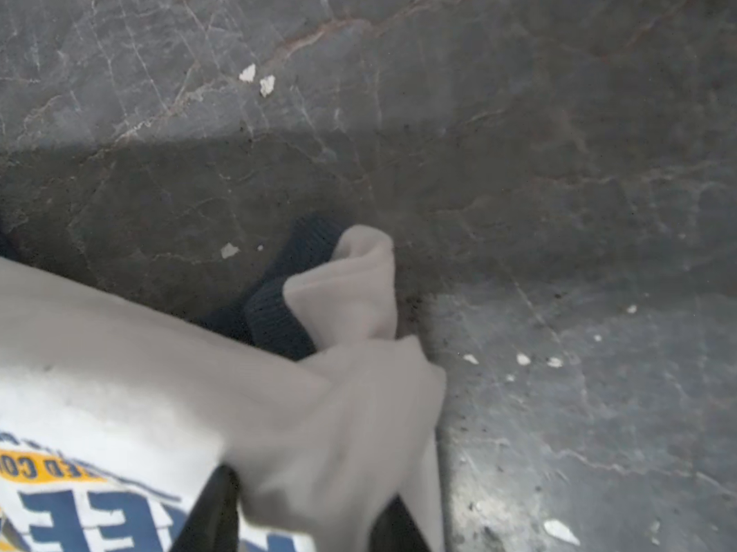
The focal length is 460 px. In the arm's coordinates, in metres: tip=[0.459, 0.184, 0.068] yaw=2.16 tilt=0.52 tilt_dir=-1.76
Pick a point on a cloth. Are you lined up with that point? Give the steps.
Cloth: pixel (7, 526)
Where the gripper would land: (296, 488)
Offset right in the picture ≈ -0.118 m
Offset up in the picture ≈ -0.056 m
Picture right, in the arm's axes = (cos(yaw), sin(yaw)) = (cos(2.16), sin(2.16)) = (-0.556, 0.831)
Picture up, in the arm's axes = (-sin(yaw), cos(yaw)) = (-0.831, -0.556)
Move = offset right · picture right + offset up · picture up = -0.118 · (-0.556, 0.831) + (-0.056) · (-0.831, -0.556) = (0.112, -0.067) m
Target = tip + move = (0.459, 0.184) + (0.112, -0.067) = (0.571, 0.117) m
Length of the move = √(0.112² + (-0.067)²) = 0.131 m
Lined up (within 0.02 m)? 0.131 ≥ 0.02, so no
